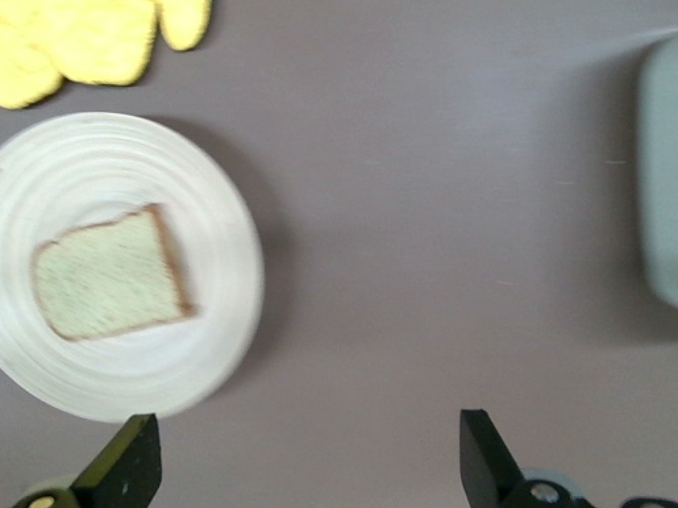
Prompt: What depth would a depth sensor at the camera report for the plate @ (x=12, y=220)? Measure in inches.
Response: 19.6 inches

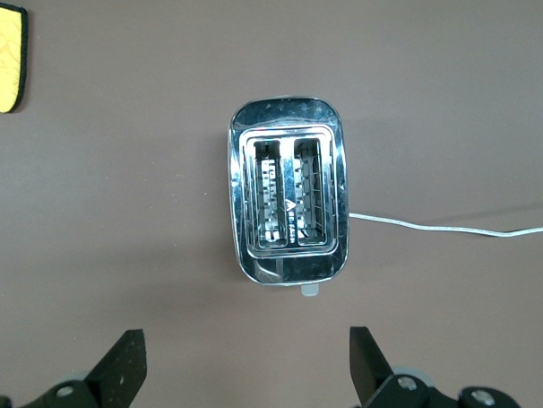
Prompt: What depth would a depth sensor at the camera report for the toaster @ (x=288, y=201)? Measure in inches.
Response: 17.8 inches

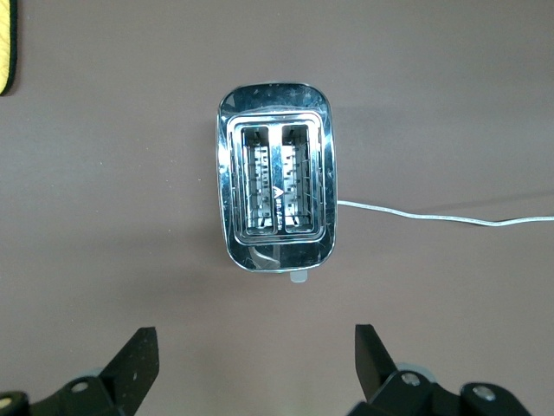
Prompt: What depth would a depth sensor at the camera report for the spot at pixel (x=377, y=341)? Measure in inches.
Response: 5.2 inches

